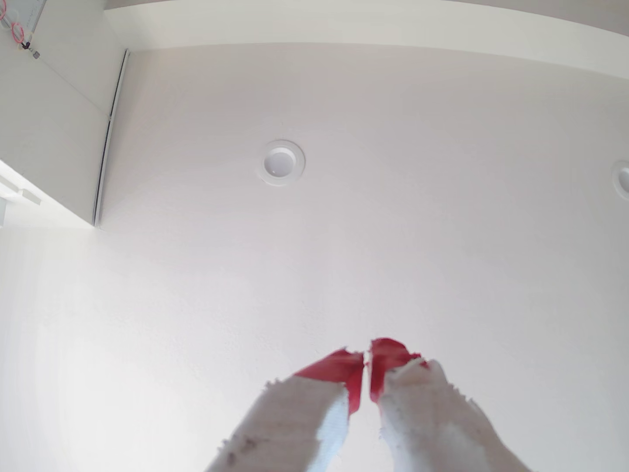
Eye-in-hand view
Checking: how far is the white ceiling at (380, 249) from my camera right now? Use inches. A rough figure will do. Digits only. 31
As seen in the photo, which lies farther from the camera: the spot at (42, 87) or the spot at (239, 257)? spot at (239, 257)
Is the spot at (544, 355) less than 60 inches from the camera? Yes
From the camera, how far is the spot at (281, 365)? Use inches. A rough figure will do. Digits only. 30
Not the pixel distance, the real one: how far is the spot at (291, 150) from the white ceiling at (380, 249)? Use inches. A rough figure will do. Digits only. 8
